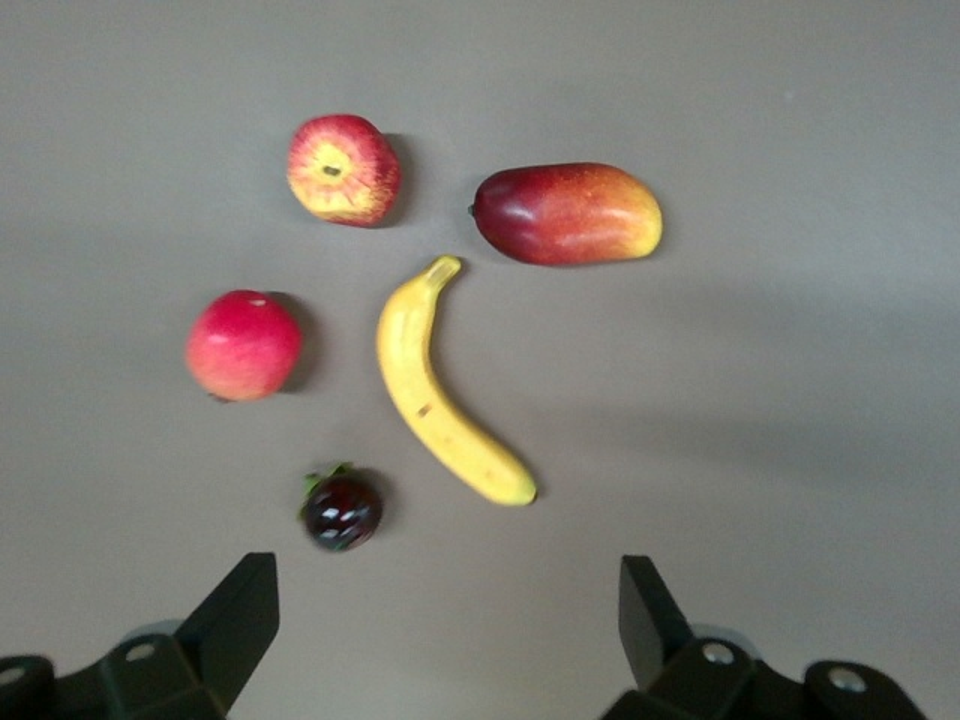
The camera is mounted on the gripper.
If the gripper's shell got scuffed by the banana at <413, 375>, which side, right or left in the camera's view, would the scuff least likely be on?
Answer:
right
To carry the pink-red fruit at <245, 345> over to the banana at <413, 375>, should the arm head toward the right side of the frame?
Answer:
yes
Stitching this image onto the left end of a panorama, would the pink-red fruit at <245, 345> sit nearer the stitch line than the far edge?
Answer:
no
If the picture were flipped upside down, would the apple at <345, 168> be above the pink-red fruit at <245, 345>?
Answer:
no
Nudging the apple at <345, 168> sideways with fingers on its right side in the camera's view: toward the gripper or away from the gripper?
Answer:
away from the gripper
